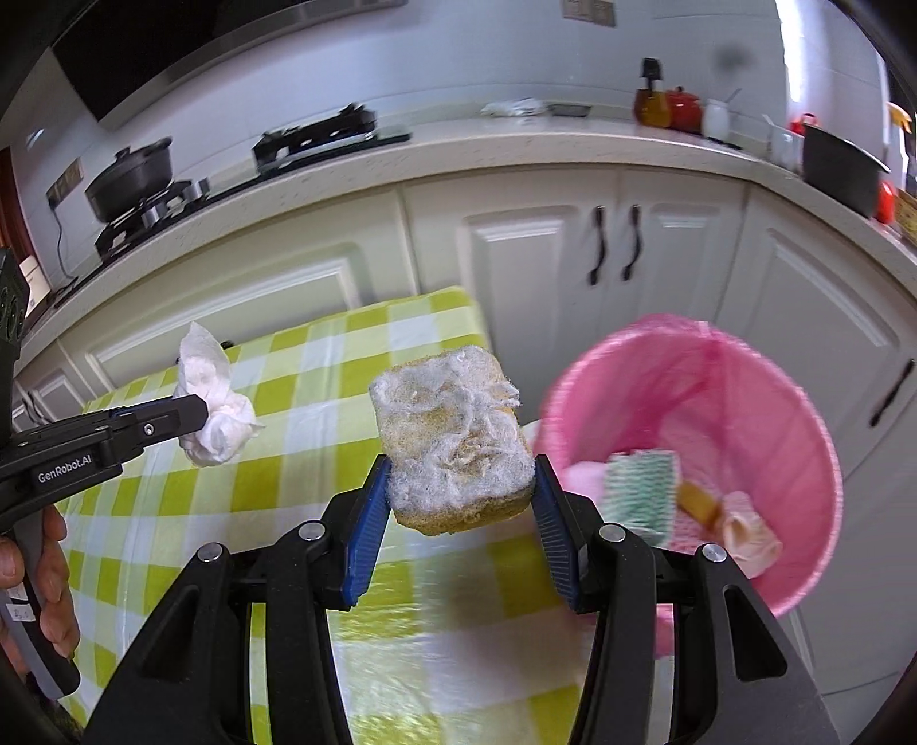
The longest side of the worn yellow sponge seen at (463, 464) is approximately 62 millimeters.
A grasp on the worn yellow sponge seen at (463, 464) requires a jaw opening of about 44 millimeters.
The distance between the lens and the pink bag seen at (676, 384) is 279 millimeters.
